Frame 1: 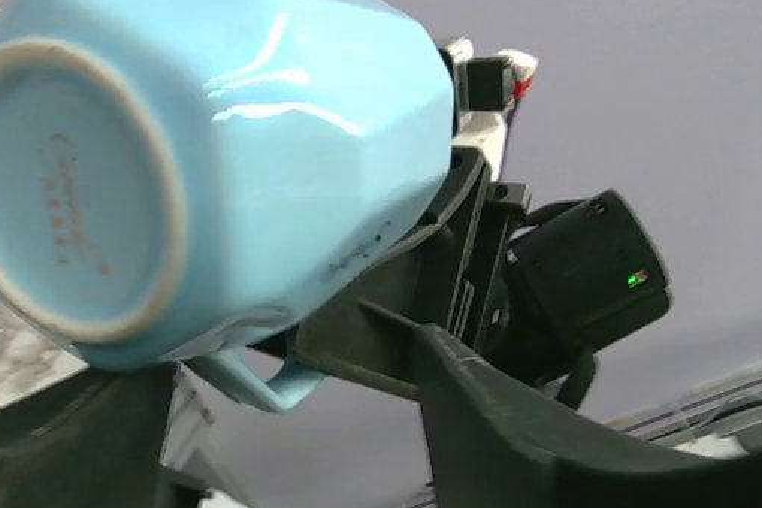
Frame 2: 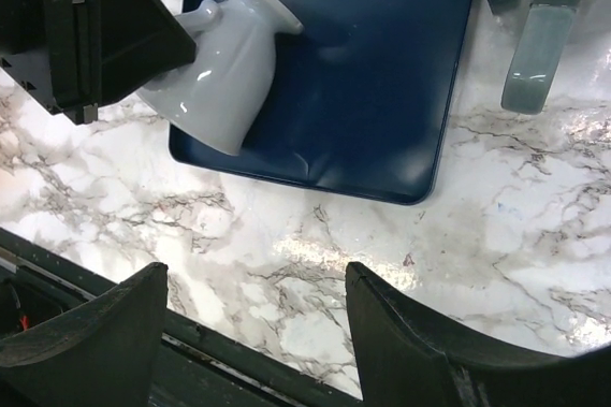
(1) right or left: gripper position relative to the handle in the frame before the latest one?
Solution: Right
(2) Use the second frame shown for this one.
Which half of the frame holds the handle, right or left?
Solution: Right
